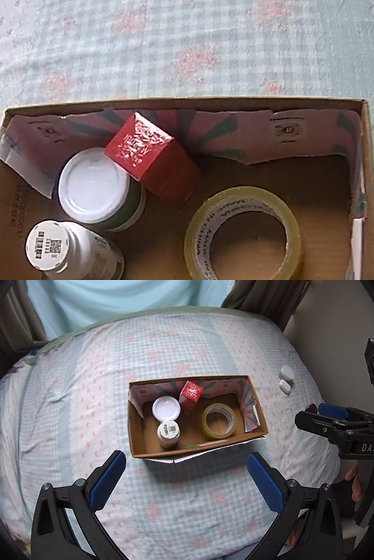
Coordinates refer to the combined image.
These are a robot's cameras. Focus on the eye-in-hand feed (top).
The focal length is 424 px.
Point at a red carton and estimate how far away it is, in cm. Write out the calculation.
Location: (152, 155)
Opposite edges: (138, 182), (174, 136)
Size in pixels = √((174 - 138)² + (182 - 136)²) = 58 px
Real size ≈ 4.2 cm
Distance from the camera = focal length · real size / size in pixels = 424 · 4.2 / 58 = 30.7 cm
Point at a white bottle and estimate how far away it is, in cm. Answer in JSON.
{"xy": [69, 252], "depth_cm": 29.9}
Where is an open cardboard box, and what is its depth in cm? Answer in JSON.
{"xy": [365, 228], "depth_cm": 26.1}
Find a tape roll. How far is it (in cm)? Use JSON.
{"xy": [243, 244], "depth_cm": 37.1}
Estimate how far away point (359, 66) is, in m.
0.38
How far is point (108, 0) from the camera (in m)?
0.49
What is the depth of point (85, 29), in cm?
49.0
